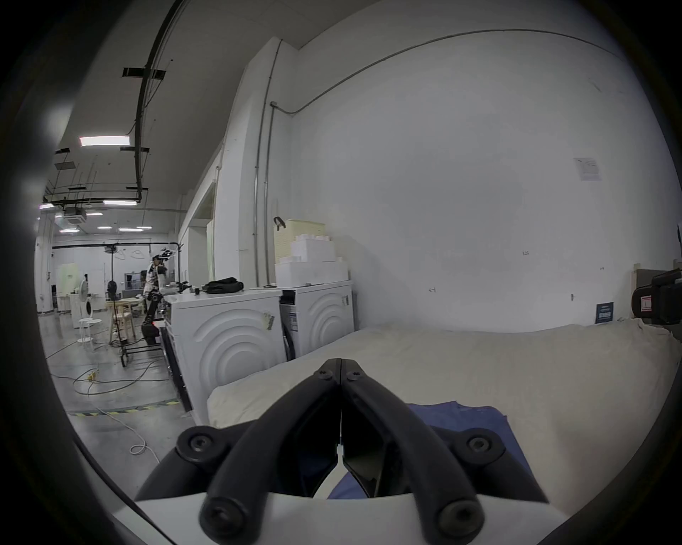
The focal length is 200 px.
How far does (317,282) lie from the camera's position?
4.279ft

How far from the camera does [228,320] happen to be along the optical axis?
0.781 m

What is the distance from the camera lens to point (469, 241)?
109.5 cm

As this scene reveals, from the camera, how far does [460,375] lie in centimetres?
58.2

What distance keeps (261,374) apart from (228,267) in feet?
4.840

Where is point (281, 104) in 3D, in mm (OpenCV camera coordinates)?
(-819, -2324, 2039)

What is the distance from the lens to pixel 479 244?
1.052 m

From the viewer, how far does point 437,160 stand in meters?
1.173

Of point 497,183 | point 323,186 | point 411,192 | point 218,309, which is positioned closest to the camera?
point 218,309

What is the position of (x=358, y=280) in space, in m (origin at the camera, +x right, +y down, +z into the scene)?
(0.141, 0.057, 1.657)

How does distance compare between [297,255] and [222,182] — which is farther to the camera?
[222,182]

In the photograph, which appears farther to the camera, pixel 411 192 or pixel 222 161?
pixel 222 161

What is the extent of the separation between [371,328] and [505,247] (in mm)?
1019

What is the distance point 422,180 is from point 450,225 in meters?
0.383

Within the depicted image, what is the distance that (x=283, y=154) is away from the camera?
6.948 feet

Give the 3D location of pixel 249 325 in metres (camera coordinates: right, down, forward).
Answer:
(-0.433, 0.244, 0.861)

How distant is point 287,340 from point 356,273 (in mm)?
793

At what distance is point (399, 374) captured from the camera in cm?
68.1

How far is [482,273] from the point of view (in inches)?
41.24

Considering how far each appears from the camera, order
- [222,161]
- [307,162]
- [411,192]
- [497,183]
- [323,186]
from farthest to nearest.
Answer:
[222,161] → [307,162] → [323,186] → [411,192] → [497,183]

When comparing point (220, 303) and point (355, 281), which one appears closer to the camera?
point (220, 303)

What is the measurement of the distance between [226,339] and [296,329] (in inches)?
16.58

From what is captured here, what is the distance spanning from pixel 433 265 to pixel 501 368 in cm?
82.4
